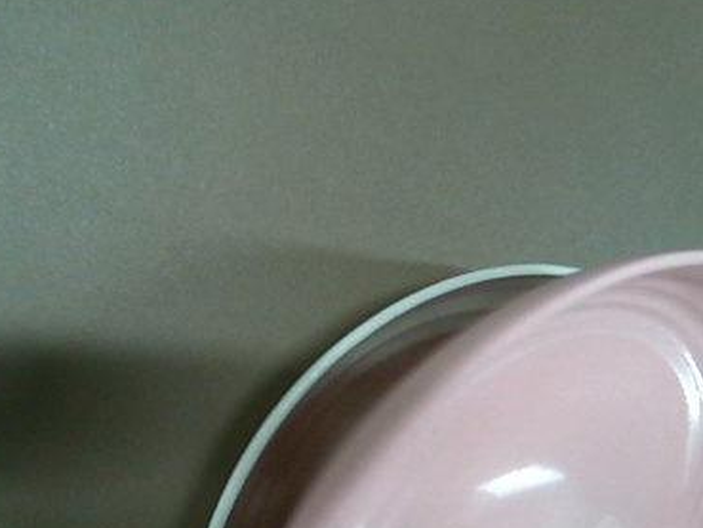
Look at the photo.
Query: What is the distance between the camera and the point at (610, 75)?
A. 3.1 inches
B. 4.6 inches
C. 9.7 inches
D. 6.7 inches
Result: C. 9.7 inches
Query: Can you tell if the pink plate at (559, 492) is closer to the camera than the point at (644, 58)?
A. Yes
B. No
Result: A. Yes
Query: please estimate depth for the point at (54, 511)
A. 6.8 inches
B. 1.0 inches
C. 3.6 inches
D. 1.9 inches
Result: A. 6.8 inches
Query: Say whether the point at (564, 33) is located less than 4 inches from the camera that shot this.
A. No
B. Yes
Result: A. No
